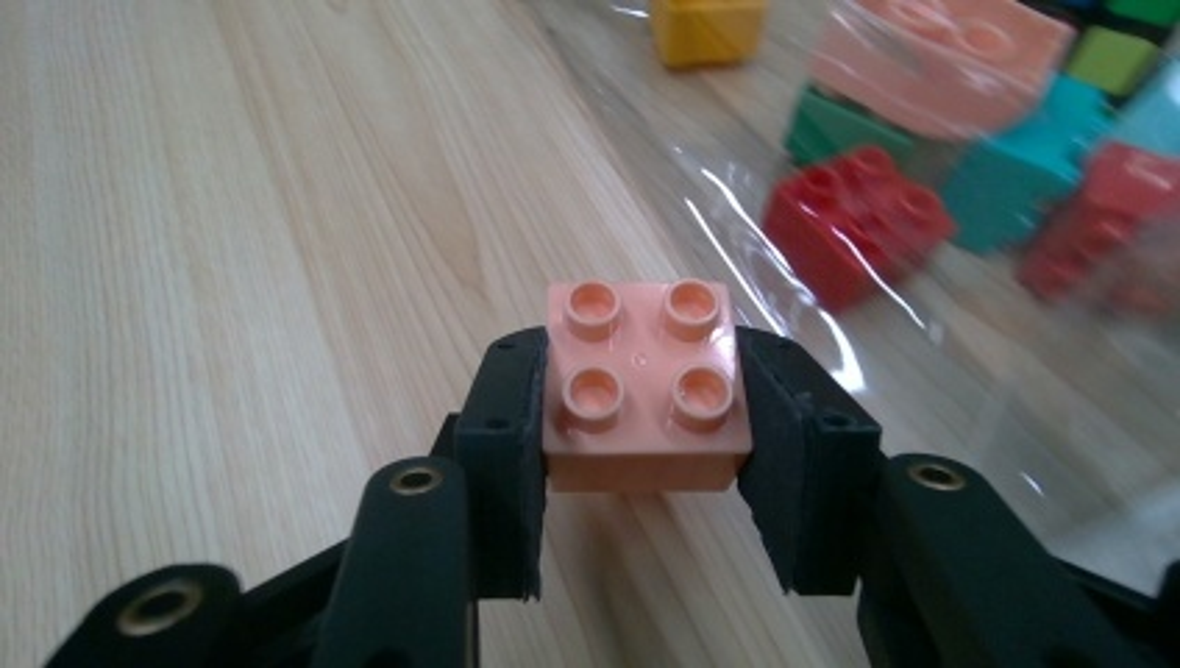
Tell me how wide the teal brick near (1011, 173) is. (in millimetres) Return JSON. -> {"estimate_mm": 21}
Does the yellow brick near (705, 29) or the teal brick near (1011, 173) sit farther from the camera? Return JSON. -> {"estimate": "yellow brick"}
